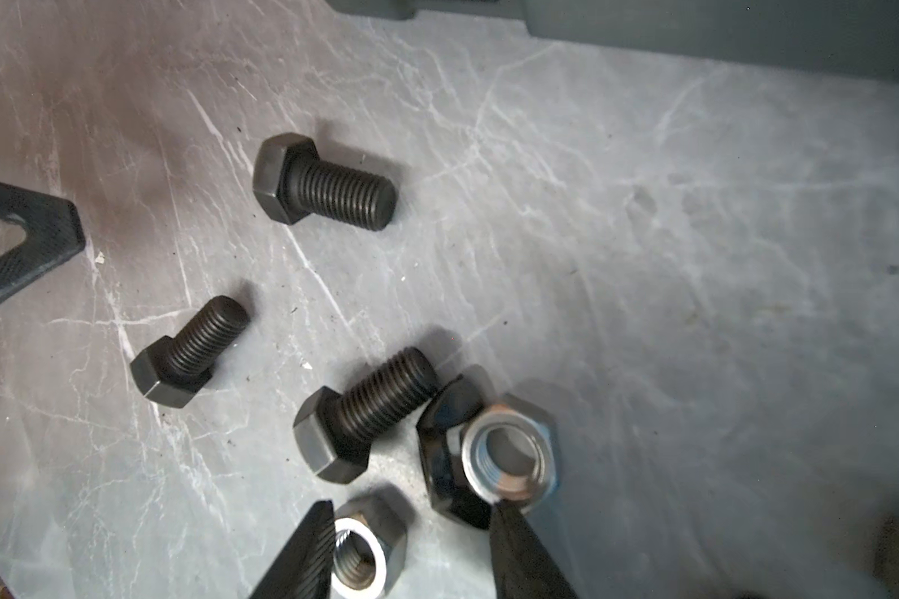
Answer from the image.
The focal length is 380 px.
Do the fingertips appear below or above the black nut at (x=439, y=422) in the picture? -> Below
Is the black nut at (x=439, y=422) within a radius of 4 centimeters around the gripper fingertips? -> Yes
